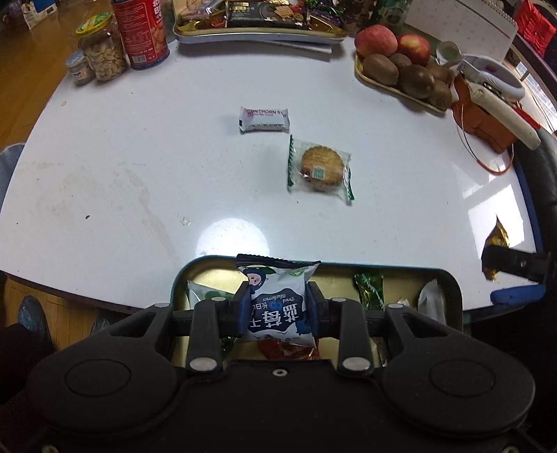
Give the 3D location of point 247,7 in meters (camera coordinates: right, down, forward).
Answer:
(-0.055, -0.355, 0.306)

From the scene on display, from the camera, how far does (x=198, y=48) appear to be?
366 millimetres

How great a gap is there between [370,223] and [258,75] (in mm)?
276

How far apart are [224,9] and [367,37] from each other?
0.248 meters

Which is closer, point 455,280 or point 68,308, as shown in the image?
point 455,280

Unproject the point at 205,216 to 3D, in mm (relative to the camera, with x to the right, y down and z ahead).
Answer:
(-82, -11, 274)

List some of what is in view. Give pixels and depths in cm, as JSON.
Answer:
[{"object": "tin", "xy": [449, 278], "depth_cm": 24.7}, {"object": "blueberry packet", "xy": [278, 299], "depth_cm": 13.7}]

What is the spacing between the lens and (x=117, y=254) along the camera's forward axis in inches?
9.73

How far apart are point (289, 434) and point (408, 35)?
0.562 meters

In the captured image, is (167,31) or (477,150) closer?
(167,31)

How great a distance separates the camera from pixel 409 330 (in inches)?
2.88

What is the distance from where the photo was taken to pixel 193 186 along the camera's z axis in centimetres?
28.3

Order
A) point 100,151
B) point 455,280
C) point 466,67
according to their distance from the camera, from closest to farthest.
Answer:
1. point 455,280
2. point 100,151
3. point 466,67

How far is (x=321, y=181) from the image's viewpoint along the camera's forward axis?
281 millimetres

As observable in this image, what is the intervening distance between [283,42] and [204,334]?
0.449m

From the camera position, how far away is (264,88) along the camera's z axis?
1.130 feet

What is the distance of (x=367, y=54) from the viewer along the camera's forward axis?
36.6 cm

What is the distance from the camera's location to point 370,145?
13.08 inches
